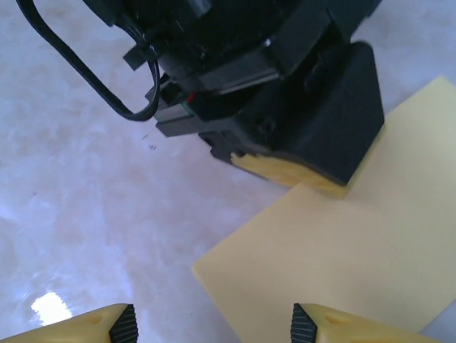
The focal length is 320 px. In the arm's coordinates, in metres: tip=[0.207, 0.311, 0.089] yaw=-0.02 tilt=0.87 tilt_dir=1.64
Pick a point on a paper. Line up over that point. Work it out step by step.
Paper: pixel (383, 253)
Where the gripper would land: (229, 328)
Error right in the image ~ 0.084 m
Error up in the image ~ 0.037 m
Image right, in the arm's axes = (cos(yaw), sin(yaw)) = (cos(-0.02), sin(-0.02)) = (1.000, -0.020)
Image up, in the arm's axes = (-sin(yaw), cos(yaw)) = (0.020, 1.000)
Move = error right * image right + error up * image up = 0.084 * (1.000, -0.020) + 0.037 * (0.020, 1.000) = (0.085, 0.035) m
Goal = tip + move = (0.207, 0.311) + (0.085, 0.035) = (0.292, 0.346) m
Length of the move = sqrt(0.085**2 + 0.035**2) = 0.092 m
Lined up already (within 0.02 m)? 0.092 >= 0.02, so no
